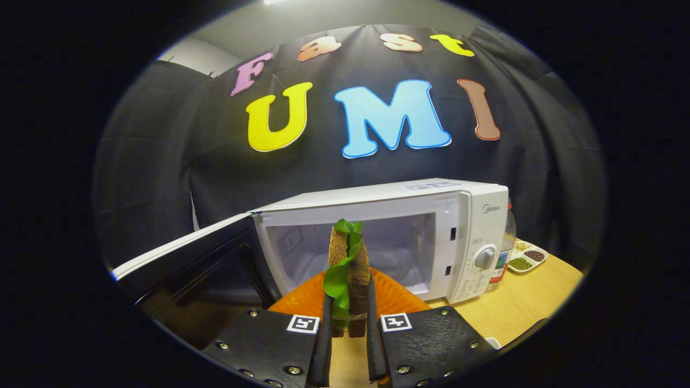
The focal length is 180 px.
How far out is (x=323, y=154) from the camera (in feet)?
1.77

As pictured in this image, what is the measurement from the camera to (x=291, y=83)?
20.94 inches

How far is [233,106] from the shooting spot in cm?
58.1

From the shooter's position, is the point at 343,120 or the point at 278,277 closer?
the point at 278,277

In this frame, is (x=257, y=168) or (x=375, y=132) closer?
(x=375, y=132)

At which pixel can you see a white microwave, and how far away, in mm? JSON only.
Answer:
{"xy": [474, 226], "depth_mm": 182}

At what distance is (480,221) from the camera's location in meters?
0.18

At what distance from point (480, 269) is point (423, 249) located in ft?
0.38

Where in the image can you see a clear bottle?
(505, 254)

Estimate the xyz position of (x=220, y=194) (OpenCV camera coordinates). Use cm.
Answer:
(-56.5, -3.5, 62.7)

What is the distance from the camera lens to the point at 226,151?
592mm

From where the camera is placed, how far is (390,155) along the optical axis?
502 millimetres

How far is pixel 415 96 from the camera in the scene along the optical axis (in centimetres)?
45.2

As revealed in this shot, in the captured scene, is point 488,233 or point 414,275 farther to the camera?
point 414,275

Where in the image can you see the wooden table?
(518, 312)

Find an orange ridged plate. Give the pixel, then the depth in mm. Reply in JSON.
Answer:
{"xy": [399, 299], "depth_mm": 88}

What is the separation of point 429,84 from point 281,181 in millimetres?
662

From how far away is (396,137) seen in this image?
48.7cm

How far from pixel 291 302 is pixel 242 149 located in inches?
27.53

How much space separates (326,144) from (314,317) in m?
0.54

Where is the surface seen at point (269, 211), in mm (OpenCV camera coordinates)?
(-116, 17, 237)
